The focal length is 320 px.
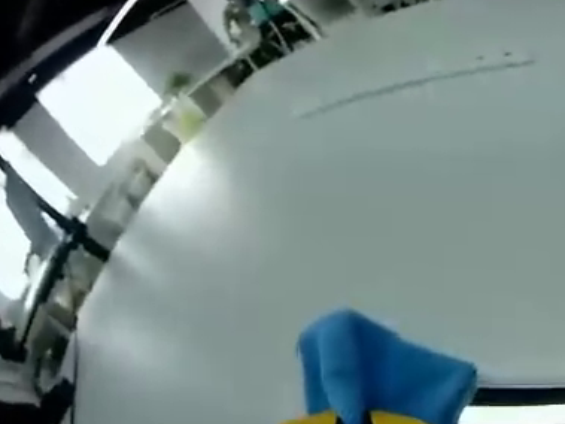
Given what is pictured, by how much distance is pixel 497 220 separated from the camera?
0.145m

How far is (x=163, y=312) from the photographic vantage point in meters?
0.292

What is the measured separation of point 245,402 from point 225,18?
4469 mm

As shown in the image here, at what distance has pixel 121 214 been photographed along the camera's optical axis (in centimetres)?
420.5

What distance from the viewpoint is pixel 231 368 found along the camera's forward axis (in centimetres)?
18.8

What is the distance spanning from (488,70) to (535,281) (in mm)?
253

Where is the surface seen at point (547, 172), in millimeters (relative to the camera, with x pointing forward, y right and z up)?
(142, 158, 33)

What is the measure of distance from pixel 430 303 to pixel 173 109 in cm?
402.5

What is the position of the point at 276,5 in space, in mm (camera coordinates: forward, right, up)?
(3010, -184, 2346)

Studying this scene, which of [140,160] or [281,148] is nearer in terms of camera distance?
[281,148]

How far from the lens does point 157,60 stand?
473.4 cm

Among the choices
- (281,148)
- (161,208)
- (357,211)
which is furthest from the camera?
(161,208)

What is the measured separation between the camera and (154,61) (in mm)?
4703

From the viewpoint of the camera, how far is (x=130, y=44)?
14.605ft

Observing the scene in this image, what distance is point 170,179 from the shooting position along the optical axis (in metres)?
0.632

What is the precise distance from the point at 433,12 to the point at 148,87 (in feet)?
16.808

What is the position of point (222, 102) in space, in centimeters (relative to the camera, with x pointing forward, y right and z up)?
(379.2, -78.4, 139.7)

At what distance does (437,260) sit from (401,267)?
2.1cm

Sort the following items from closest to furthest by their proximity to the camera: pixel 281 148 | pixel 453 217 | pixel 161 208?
pixel 453 217 → pixel 281 148 → pixel 161 208

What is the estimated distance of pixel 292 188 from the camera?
0.293 metres

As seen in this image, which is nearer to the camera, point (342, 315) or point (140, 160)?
point (342, 315)

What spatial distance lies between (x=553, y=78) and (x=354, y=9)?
5.706 feet

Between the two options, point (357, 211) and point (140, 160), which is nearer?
point (357, 211)
